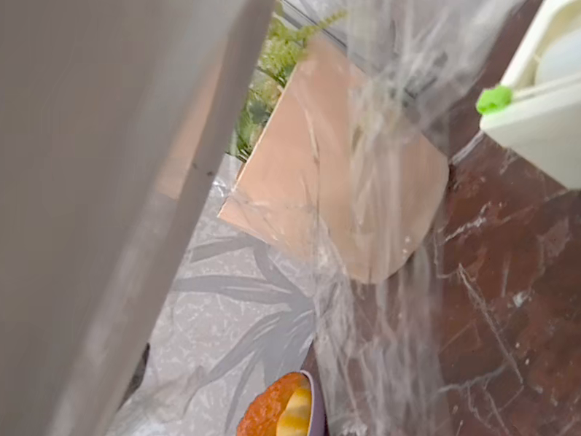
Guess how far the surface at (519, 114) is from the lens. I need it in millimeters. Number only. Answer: 267
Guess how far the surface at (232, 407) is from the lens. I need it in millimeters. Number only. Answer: 665
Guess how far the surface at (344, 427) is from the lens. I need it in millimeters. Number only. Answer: 435
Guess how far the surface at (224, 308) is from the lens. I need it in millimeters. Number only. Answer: 694
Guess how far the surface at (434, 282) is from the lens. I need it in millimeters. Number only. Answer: 422
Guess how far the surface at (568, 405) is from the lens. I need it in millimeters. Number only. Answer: 231
